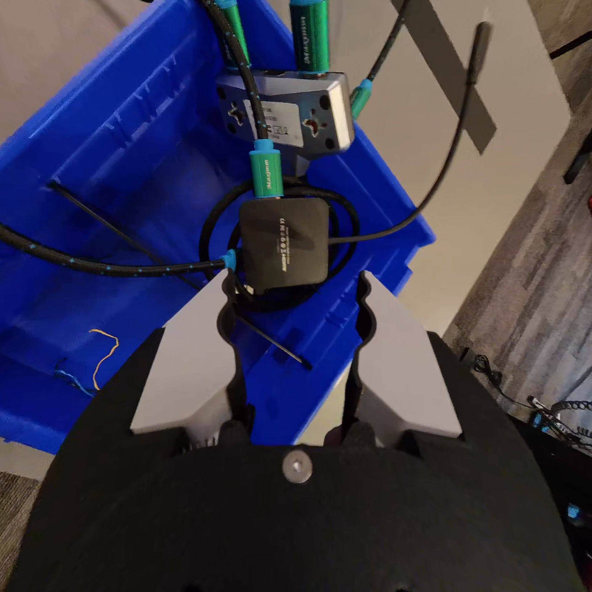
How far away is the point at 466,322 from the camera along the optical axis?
1433mm

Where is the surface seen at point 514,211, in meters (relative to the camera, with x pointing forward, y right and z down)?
(0.385, 0.339, -0.131)

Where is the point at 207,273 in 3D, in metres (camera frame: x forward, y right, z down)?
(0.182, -0.065, -0.017)

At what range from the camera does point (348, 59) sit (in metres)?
0.257

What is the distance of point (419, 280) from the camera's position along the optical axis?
336 mm

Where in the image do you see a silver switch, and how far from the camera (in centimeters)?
[285, 112], 15.3 centimeters

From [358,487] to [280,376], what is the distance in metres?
0.184

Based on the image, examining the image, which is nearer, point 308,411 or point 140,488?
point 140,488

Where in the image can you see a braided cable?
(105, 264)

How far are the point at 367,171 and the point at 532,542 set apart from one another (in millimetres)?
192

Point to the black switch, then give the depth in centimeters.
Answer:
(285, 243), 17.2 centimeters

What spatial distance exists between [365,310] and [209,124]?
0.219 m

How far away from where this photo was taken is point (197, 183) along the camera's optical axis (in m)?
0.221

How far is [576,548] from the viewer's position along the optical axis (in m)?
1.236

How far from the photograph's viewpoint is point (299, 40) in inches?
4.89

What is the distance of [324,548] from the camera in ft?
0.131

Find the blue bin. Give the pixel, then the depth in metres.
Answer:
(105,154), 0.148 metres

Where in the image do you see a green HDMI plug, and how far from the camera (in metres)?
(265, 173), 0.155 metres

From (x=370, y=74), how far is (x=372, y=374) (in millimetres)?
267

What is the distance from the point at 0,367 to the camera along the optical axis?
0.586 feet

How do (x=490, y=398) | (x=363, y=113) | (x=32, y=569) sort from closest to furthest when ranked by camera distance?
(x=32, y=569) → (x=490, y=398) → (x=363, y=113)

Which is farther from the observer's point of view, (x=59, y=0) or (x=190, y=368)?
(x=59, y=0)
